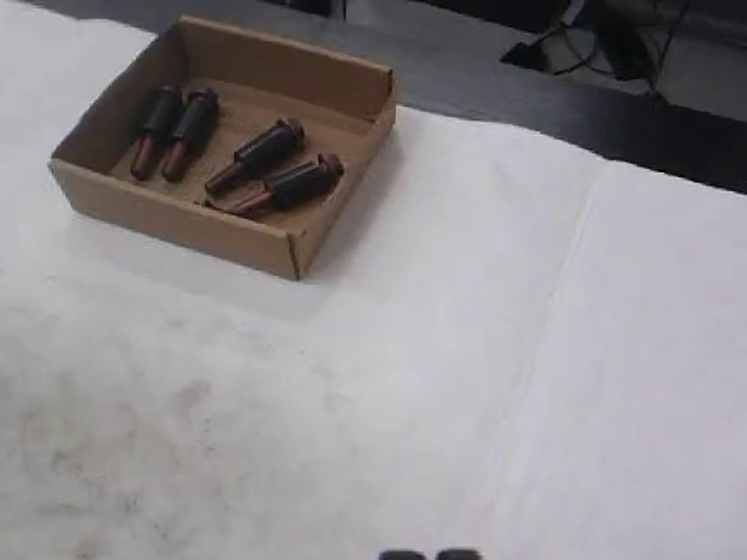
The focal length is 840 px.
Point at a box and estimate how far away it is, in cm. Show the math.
Location: (174, 223)
Opposite edges: (98, 97), (362, 180)
Size in pixels = √((362 − 98)² + (180 − 97)²) = 277 px
True size ≈ 16.8 cm
Depth = focal length × true size ÷ size in pixels = 840 × 16.8 ÷ 277 = 50.9 cm
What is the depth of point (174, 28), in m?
0.56
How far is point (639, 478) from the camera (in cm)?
42.0
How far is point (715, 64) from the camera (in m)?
1.79
